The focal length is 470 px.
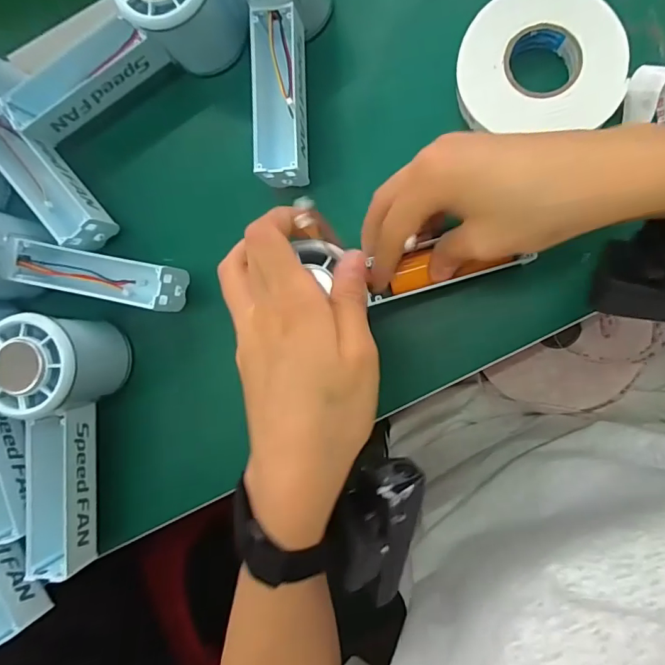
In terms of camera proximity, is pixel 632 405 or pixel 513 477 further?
pixel 632 405

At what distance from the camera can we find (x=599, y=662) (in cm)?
18.1

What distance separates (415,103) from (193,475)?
30.1 centimetres

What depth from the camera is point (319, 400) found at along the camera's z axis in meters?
0.204

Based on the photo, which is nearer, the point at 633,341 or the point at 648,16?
the point at 648,16

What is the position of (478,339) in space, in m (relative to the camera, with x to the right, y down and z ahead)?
(0.093, 0.004, 0.290)

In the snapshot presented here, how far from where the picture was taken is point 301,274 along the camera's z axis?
0.213 metres

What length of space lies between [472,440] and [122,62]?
15.44 inches

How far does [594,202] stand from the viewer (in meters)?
0.175

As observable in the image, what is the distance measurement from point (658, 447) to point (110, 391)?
14.09 inches

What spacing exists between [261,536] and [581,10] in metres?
0.323

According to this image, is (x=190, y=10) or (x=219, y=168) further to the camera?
(x=219, y=168)

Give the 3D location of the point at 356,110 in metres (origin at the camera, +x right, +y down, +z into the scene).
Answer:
(0.016, -0.144, 0.298)

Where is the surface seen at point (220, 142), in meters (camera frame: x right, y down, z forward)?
(-0.080, -0.139, 0.347)

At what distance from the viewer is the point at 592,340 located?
1.291ft

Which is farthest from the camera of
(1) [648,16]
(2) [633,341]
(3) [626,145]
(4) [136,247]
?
(2) [633,341]

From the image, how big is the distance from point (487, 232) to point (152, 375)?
0.248 m

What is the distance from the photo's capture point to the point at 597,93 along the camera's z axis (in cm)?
24.4

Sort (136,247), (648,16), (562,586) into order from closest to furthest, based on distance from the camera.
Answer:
(562,586)
(648,16)
(136,247)

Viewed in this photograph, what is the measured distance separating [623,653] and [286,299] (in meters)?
0.195

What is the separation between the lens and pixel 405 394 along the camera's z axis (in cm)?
29.2

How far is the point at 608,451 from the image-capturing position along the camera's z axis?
1.035ft

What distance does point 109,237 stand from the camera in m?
0.323
